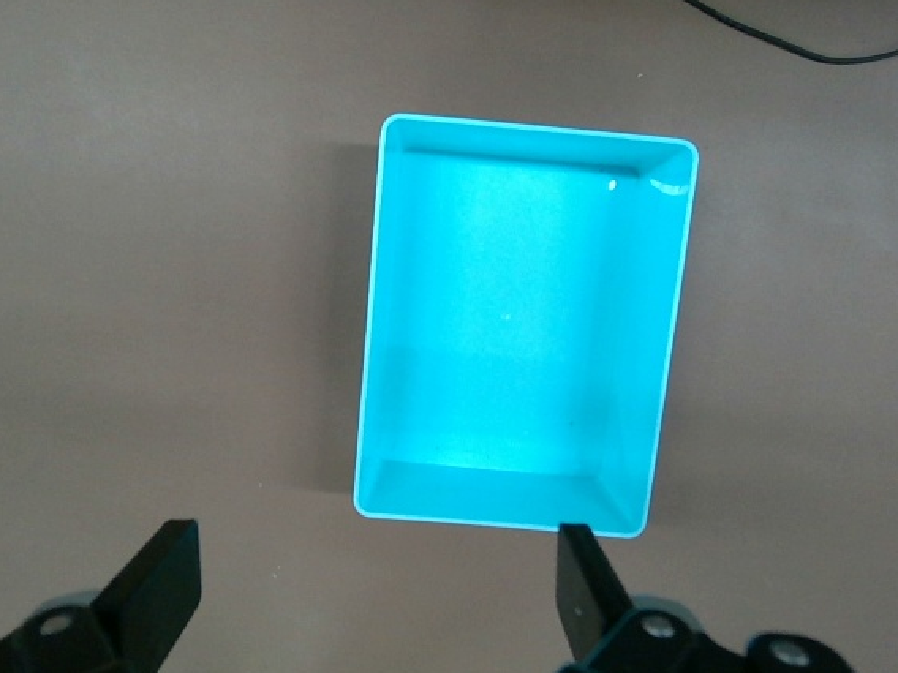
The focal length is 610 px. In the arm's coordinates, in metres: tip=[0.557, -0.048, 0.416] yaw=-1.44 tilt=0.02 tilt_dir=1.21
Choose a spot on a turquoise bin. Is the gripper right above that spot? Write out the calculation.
Turquoise bin: pixel (532, 242)
Spot straight below the gripper: (416, 331)
Offset right in the picture: about 0.109 m
Offset up in the picture: about 0.080 m
Picture right, in the arm's axes = (cos(yaw), sin(yaw)) = (cos(-1.44), sin(-1.44)) = (0.130, -0.991)
Picture up, in the arm's axes = (-sin(yaw), cos(yaw)) = (0.991, 0.130)
Move = offset right * picture right + offset up * picture up = 0.109 * (0.130, -0.991) + 0.080 * (0.991, 0.130) = (0.093, -0.098) m
New position = tip + move = (0.557, -0.048) + (0.093, -0.098) = (0.650, -0.146) m
Length of the move = sqrt(0.093^2 + (-0.098)^2) = 0.135 m
Lined up (within 0.02 m)? 0.135 >= 0.02, so no
